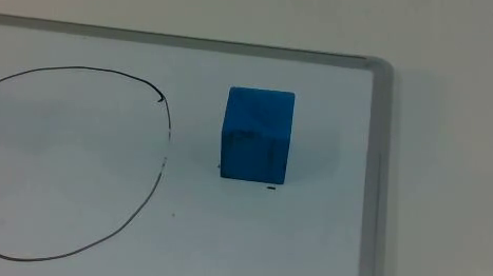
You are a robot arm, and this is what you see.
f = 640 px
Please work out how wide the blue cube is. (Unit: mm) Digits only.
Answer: 47
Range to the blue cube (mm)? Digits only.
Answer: 447
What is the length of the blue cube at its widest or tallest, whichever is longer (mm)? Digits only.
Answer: 68
